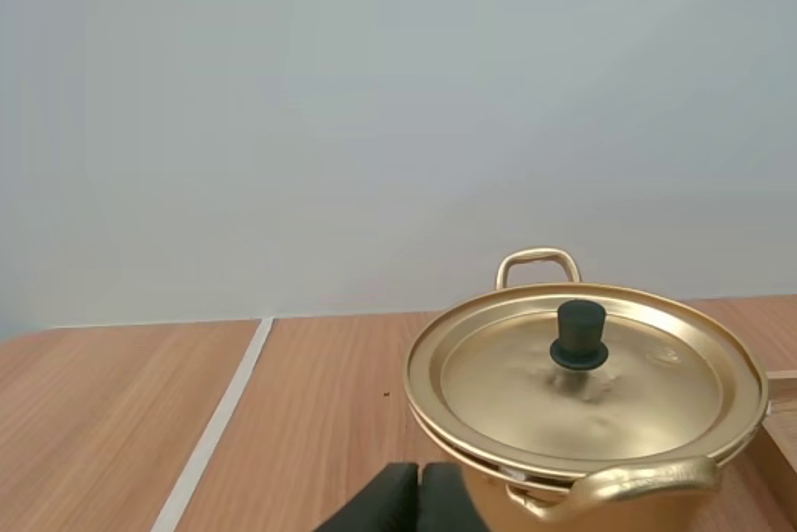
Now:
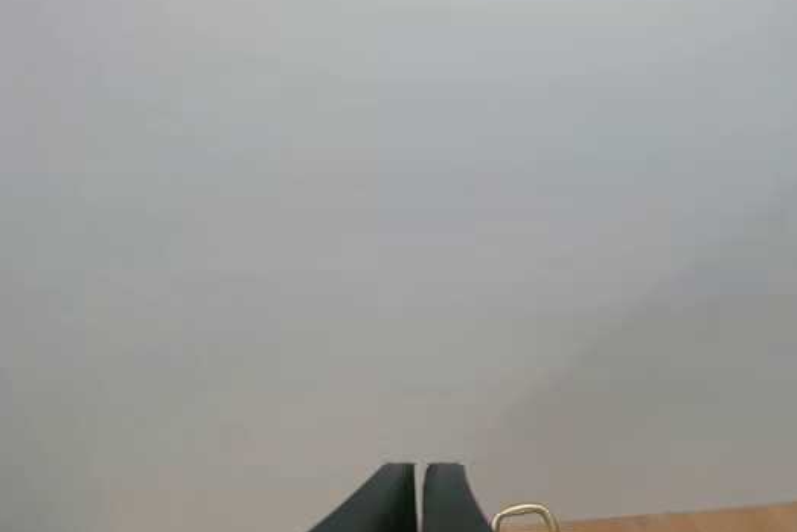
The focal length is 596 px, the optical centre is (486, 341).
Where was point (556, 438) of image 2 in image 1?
[580, 193]
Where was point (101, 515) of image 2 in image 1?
[25, 279]
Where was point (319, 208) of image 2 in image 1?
out of view
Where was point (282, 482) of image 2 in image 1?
[242, 241]
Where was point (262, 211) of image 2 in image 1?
out of view
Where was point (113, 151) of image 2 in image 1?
out of view
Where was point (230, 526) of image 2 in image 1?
[184, 297]
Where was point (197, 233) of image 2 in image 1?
out of view
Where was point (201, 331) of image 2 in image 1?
[115, 16]
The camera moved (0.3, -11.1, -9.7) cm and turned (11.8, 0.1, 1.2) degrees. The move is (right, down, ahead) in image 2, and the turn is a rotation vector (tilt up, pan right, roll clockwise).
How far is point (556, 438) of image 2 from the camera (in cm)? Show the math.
In image 1: (580, 193)
Lens distortion: small
With the camera's turn undone = (580, 193) rotated by (-11.8, -0.1, -1.2) degrees = (574, 317)
Shift in y = 317 - 438 = -121 px
Pixels from centre = 317 - 341 = -24 px
Depth = (focal length * move down - pixels from centre * move ahead) / shift = (596 * (-11.1) - (-24) * (-9.7)) / (-121) = (-6615.6 - 232.8) / (-121) = -6848.4 / (-121) = 56.6 cm
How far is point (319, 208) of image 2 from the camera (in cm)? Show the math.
In image 1: out of view, so can't triangulate
Depth by eye: about 46.9 cm
